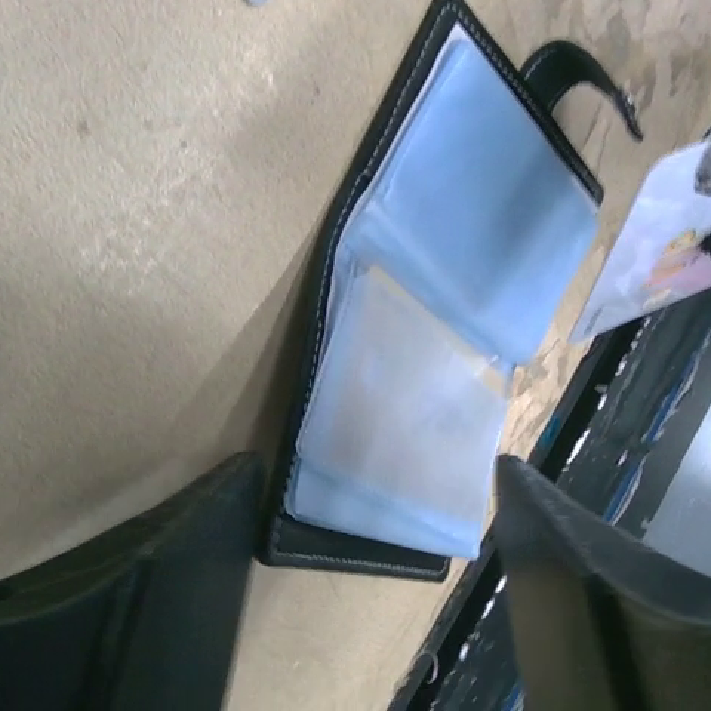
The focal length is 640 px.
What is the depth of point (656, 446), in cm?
34.3
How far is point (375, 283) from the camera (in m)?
0.171
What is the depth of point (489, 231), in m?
0.199
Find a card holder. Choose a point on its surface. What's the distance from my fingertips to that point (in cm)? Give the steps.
Where the fingertips would meet: at (375, 465), depth ≈ 14.8 cm
Card holder: at (458, 228), depth ≈ 18.9 cm
Ahead = object depth − fingertip depth = 18.9 − 14.8 = 4.1 cm
Right of the fingertips ≈ 2.2 cm
Down from the fingertips ≈ -6.4 cm
Straight-line distance = √(ahead² + right² + down²) = √(4.1² + 2.2² + (-6.4)²) = 7.9 cm
